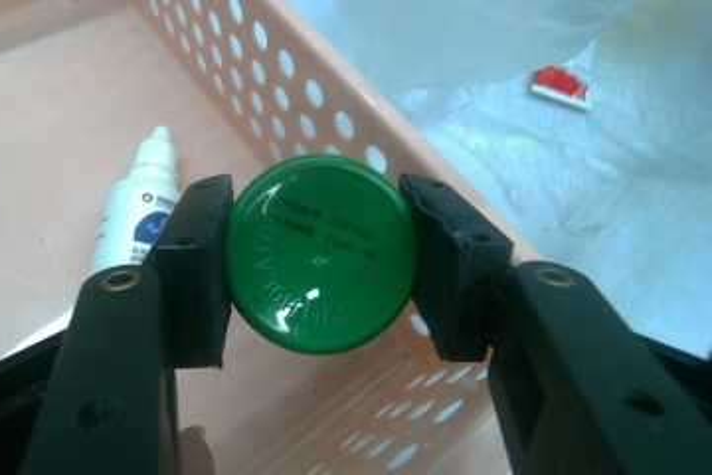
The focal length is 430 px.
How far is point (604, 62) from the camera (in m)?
0.25
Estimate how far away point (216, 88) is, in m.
0.20
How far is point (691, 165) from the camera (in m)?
0.22
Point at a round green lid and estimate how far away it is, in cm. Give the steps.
Position in the image: (323, 256)
Endpoints: (321, 155), (321, 353)
Apparent span = 353 - 155 = 198 px
Physical span ≈ 3.6 cm
Depth = focal length · physical span / apparent span = 430 · 3.6 / 198 = 7.8 cm
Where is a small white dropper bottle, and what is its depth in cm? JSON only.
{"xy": [141, 210], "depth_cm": 15.6}
